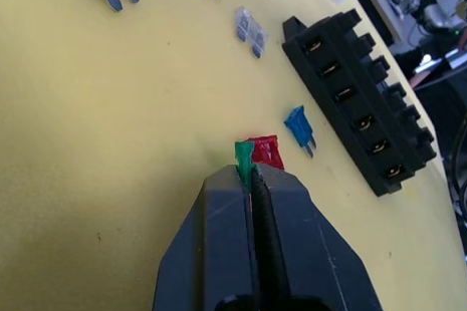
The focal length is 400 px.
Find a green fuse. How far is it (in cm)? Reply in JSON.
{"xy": [241, 161], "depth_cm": 10.8}
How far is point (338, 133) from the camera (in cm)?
22.8
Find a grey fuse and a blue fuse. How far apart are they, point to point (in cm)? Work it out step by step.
Grey fuse: at (249, 27), depth ≈ 20.0 cm
Blue fuse: at (298, 125), depth ≈ 17.8 cm
Offset across the image ≈ 5.5 cm
Depth offset = 20.0 − 17.8 = 2.2 cm
Total distance = √(offset across the image² + depth offset²) = √(5.5² + 2.2²) = 5.9 cm
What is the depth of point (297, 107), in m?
0.188
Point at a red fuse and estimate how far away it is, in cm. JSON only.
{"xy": [266, 149], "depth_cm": 13.6}
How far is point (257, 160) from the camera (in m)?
0.132
